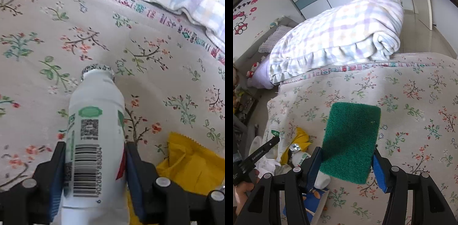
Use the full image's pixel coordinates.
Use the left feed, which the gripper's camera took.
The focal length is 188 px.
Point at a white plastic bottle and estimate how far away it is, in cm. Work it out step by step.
Position in the image: (95, 150)
Edge pixels: (65, 156), (124, 154)
Size in the image = √((124 - 65)² + (156 - 154)²) = 59 px
Actual size ≈ 3.3 cm
Distance from the camera = focal length · actual size / size in the image = 188 · 3.3 / 59 = 10.5 cm
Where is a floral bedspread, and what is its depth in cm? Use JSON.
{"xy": [17, 80], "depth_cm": 16.2}
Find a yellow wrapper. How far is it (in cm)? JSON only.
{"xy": [191, 168], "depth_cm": 13.8}
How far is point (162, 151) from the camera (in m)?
0.168
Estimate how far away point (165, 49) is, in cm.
24.3
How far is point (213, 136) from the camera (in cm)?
19.6
